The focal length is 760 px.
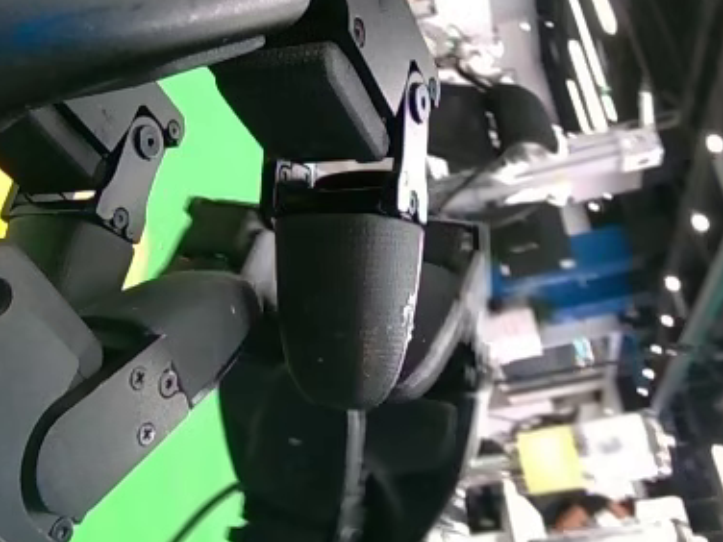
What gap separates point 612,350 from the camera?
18.840 feet

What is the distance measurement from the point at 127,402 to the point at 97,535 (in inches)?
15.12

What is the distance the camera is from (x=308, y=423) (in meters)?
0.236

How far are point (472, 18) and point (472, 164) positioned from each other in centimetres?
405.6

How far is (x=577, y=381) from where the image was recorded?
19.034ft

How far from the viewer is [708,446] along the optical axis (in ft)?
18.877

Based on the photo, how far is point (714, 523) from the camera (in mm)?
5756

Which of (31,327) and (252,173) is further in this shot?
(252,173)

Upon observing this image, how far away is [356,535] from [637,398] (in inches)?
232.84

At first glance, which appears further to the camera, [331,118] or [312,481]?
[312,481]

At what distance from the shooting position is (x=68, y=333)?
0.101 m

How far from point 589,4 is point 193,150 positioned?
5.546 meters

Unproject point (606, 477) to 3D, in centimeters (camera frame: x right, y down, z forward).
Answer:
(46.1, 38.8, 146.5)

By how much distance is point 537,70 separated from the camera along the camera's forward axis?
5741 millimetres

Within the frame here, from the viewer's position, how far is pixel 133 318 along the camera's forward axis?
4.60 inches

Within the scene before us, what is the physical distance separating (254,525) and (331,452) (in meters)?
0.052

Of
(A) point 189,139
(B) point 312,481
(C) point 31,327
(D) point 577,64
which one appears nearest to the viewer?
(C) point 31,327

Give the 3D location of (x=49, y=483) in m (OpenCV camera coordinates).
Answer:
(-0.040, 0.027, 0.097)

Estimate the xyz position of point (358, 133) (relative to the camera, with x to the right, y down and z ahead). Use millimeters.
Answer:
(-1, -24, 128)

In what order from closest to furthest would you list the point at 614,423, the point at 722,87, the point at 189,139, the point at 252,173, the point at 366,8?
1. the point at 366,8
2. the point at 189,139
3. the point at 252,173
4. the point at 614,423
5. the point at 722,87

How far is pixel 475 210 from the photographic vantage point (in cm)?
283.4

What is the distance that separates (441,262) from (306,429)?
0.067m

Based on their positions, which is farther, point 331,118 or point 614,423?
point 614,423
